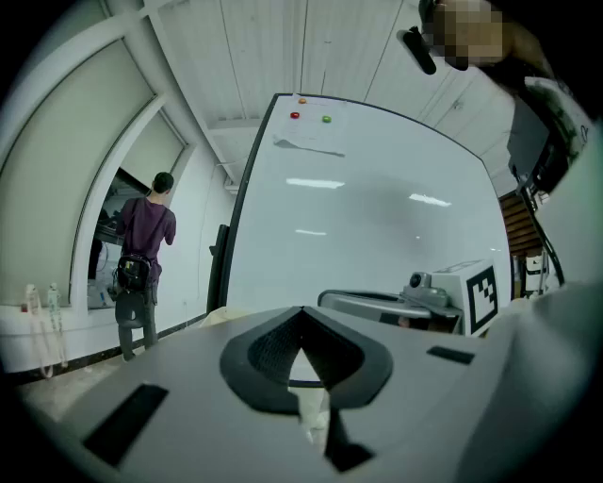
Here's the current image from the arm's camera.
How far off is the spot at pixel column 364, row 124 from whoever took this picture in inches?
14.7
Find the whiteboard. Give the pixel, then the depth in inches. Don't guess: give "not visible" if it isn't shown.
column 377, row 208, 12.0 inches
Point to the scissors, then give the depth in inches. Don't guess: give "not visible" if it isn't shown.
not visible
From the camera, how far is the spot at pixel column 420, row 199 in inches?
12.5
